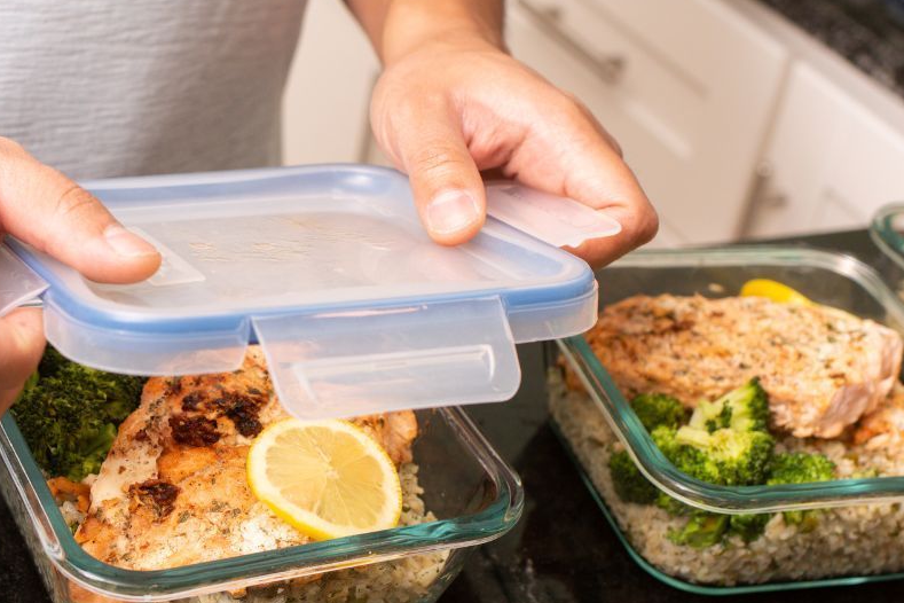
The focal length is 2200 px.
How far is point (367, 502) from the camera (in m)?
0.65
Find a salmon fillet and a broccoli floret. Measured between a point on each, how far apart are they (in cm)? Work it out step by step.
Salmon fillet: pixel (199, 474), depth ≈ 65.5 cm
Broccoli floret: pixel (73, 414), depth ≈ 67.3 cm
Offset across the image ≈ 4.3 cm
Depth offset = 67.3 − 65.5 = 1.8 cm
Straight-line distance = √(offset across the image² + depth offset²) = √(4.3² + 1.8²) = 4.7 cm
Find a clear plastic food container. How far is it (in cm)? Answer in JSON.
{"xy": [265, 580], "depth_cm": 61.5}
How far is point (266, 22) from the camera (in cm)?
87.1
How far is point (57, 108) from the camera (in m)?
0.82
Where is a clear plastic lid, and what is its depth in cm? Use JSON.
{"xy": [314, 289], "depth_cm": 60.9}
